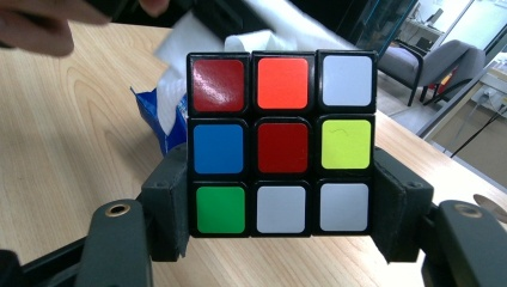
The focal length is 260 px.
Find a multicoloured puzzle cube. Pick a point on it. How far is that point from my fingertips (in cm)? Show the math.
Where the fingertips would meet: pixel (273, 158), depth ≈ 11.2 cm
Multicoloured puzzle cube: pixel (282, 107), depth ≈ 7.9 cm
Ahead = object depth - fingertip depth = 7.9 - 11.2 = -3.3 cm
Right of the fingertips ≈ 0.0 cm
Down from the fingertips ≈ -1.8 cm
Distance = sqrt(ahead^2 + right^2 + down^2) = sqrt((-3.3)^2 + 0.0^2 + (-1.8)^2) = 3.8 cm
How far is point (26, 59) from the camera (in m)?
0.27
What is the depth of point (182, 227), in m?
0.07
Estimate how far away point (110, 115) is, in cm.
24.7
